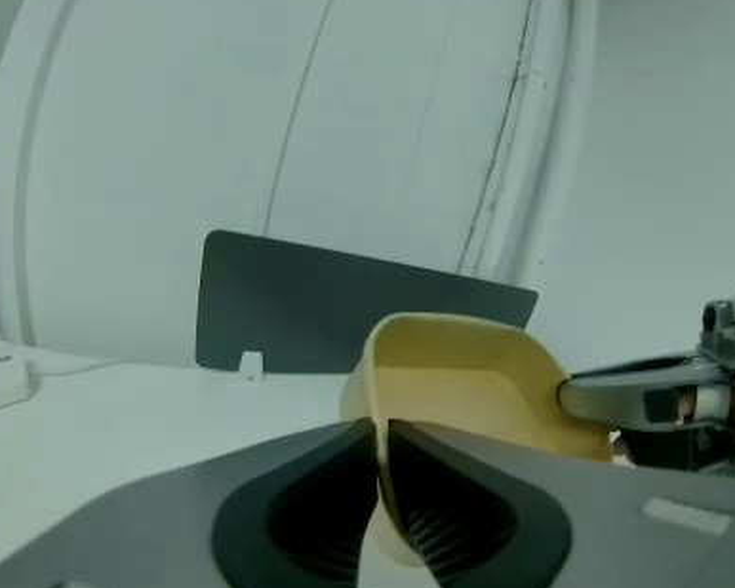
Could you check which is nearer to the camera, pixel column 562, row 389 or pixel column 648, row 278?
(A) pixel column 648, row 278
(B) pixel column 562, row 389
=> B
Could you check which is nearer to the camera, pixel column 145, row 465 or pixel column 332, row 444?
(A) pixel column 145, row 465
(B) pixel column 332, row 444
=> B
Could you check which is nearer to the camera, pixel column 501, row 419 or pixel column 631, row 137?
(A) pixel column 501, row 419
(B) pixel column 631, row 137
=> A
How far into the scene is pixel column 526, row 465, counting from the camera?
(A) 3 centimeters
(B) 5 centimeters
(C) 2 centimeters
(D) 7 centimeters
=> D
